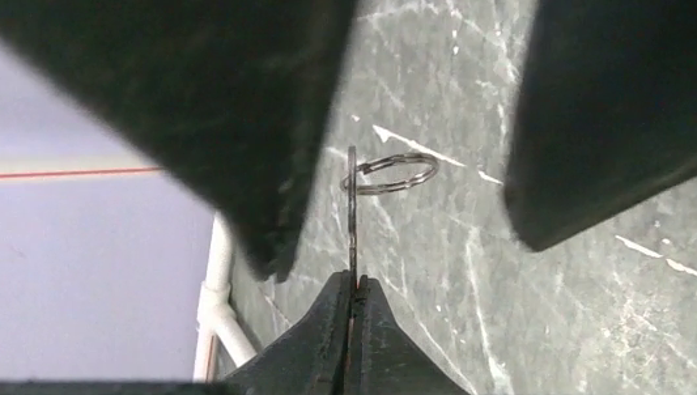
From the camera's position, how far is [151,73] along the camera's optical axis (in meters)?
0.03

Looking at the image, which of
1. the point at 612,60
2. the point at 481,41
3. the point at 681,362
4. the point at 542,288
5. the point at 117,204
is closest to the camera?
the point at 612,60

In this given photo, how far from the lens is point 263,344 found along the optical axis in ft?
2.03

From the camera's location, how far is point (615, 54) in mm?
64

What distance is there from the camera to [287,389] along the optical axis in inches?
3.01

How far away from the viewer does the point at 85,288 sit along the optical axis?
65.6 cm

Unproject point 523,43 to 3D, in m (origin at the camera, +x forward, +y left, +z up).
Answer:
(0.322, -0.101, 0.088)

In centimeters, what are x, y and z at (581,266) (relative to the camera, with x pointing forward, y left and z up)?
(29.7, -12.6, -3.7)

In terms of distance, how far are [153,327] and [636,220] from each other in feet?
2.02

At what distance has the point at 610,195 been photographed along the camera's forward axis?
0.223ft

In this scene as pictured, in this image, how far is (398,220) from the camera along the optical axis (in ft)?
1.38

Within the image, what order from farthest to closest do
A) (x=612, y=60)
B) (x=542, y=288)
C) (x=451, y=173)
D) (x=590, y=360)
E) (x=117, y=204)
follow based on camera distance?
(x=117, y=204), (x=451, y=173), (x=542, y=288), (x=590, y=360), (x=612, y=60)

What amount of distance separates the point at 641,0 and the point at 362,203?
0.40 meters

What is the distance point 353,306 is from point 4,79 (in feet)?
1.81

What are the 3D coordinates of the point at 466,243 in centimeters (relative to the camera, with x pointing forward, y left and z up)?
(36.5, -7.7, -3.0)

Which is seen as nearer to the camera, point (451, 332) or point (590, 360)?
point (590, 360)

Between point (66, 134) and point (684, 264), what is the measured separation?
1.858 feet

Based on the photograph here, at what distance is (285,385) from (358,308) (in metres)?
0.04

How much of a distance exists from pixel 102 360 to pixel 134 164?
297 millimetres

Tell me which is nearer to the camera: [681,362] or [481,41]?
[681,362]

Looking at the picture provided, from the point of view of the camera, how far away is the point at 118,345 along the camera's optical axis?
2.319 feet

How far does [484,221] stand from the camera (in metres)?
0.35
